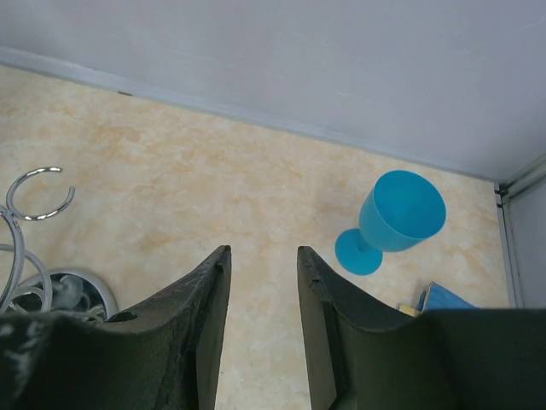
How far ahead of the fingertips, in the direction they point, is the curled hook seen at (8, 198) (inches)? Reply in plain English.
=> Moving straight along its axis, the tool tip reaches the level of the curled hook seen at (8, 198) after 3.1 in.
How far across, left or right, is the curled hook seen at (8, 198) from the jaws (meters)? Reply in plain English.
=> The lateral offset of the curled hook seen at (8, 198) from the gripper fingertips is 0.187 m to the left.
